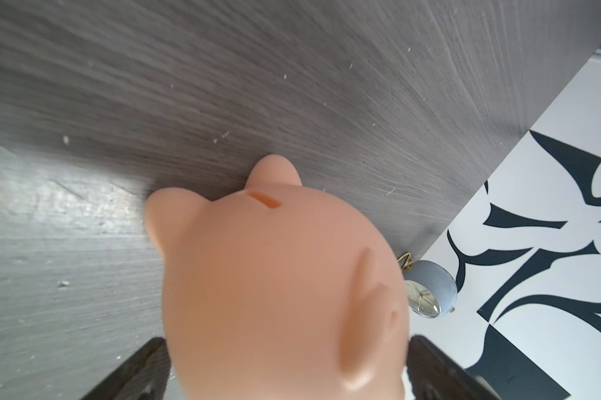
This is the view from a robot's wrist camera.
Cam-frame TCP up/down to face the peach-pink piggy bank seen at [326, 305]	up
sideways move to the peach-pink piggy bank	1.4cm to the right
